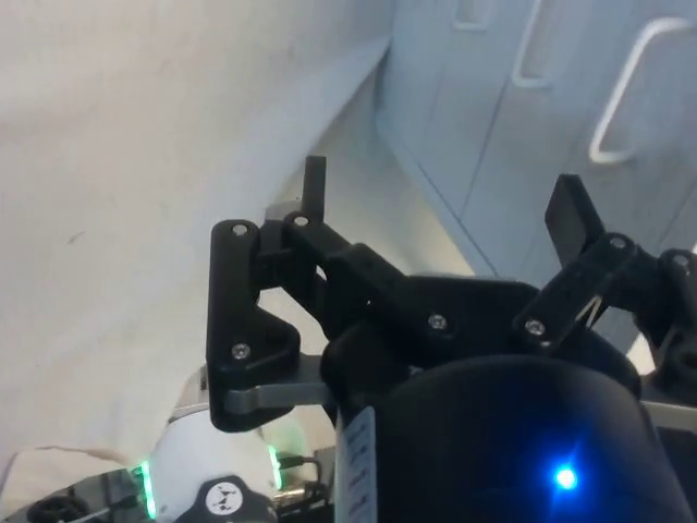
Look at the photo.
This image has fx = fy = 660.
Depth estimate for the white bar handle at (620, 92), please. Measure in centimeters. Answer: about 30.1 centimeters
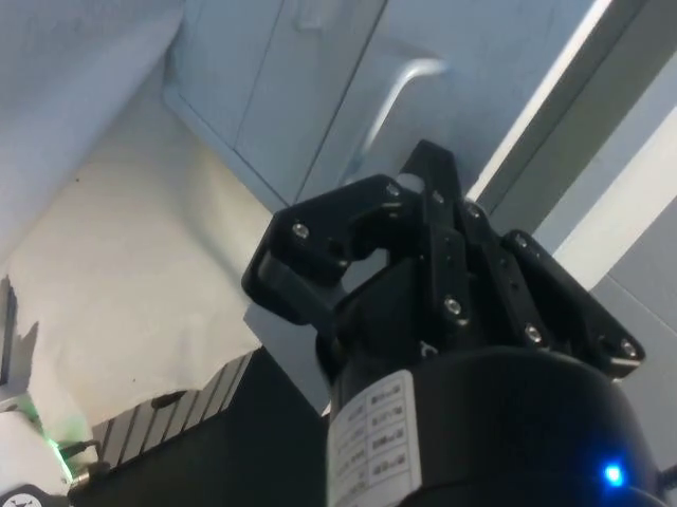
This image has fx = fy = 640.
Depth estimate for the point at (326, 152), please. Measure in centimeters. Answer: about 43.9 centimeters
